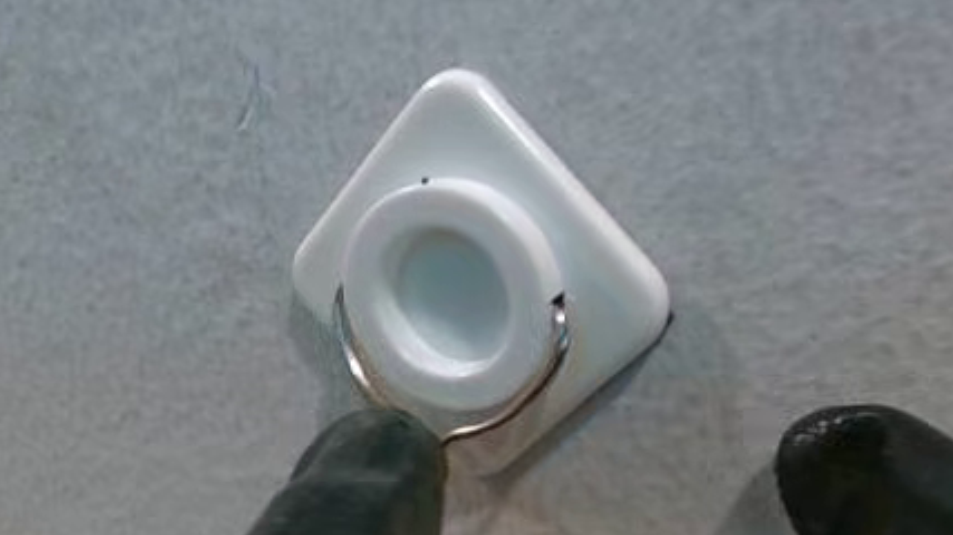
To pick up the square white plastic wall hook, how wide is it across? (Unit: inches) 1.6 inches
